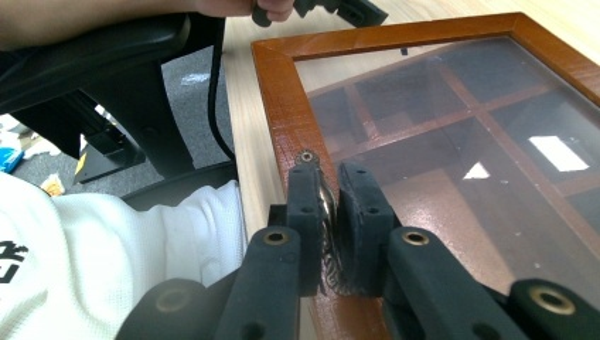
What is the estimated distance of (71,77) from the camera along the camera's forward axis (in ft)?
1.084

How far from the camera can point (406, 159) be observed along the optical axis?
17.7 cm

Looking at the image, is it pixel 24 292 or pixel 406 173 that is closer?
pixel 406 173

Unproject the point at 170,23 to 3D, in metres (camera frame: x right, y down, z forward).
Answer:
(-0.144, -0.163, 0.340)

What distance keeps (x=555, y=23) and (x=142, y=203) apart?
1.807 ft

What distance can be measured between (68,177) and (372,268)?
5.635 feet

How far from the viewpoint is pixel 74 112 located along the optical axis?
121.7 centimetres

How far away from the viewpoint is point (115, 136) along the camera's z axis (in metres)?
1.395

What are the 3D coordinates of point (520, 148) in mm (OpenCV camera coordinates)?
(131, -13, 181)

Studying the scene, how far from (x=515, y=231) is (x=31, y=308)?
1.010 feet

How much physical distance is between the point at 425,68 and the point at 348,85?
58 mm

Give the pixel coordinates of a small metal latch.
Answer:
(327, 203)

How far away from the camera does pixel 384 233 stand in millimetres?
81

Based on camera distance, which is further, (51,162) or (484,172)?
(51,162)

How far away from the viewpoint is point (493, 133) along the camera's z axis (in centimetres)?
18.7

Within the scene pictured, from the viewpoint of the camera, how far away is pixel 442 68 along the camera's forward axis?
21.5cm

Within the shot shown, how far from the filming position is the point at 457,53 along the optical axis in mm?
221

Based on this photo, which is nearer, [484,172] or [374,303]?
[374,303]
